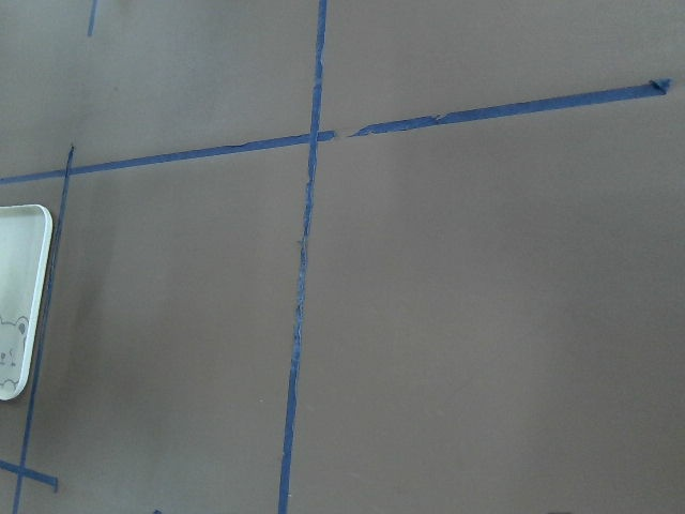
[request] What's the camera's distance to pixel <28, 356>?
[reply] The depth at pixel <28, 356> is 659 mm.
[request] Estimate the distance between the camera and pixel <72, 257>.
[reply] From the viewpoint of this photo, pixel <72, 257> is 656 mm away.
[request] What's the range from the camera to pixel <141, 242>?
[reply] The camera is separated from pixel <141, 242> by 600 mm.
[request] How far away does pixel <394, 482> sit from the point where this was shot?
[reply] Pixel <394, 482> is at a depth of 412 mm.
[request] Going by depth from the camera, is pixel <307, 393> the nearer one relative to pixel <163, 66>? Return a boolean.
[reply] true
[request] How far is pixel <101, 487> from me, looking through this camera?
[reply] Pixel <101, 487> sits 564 mm from the camera.
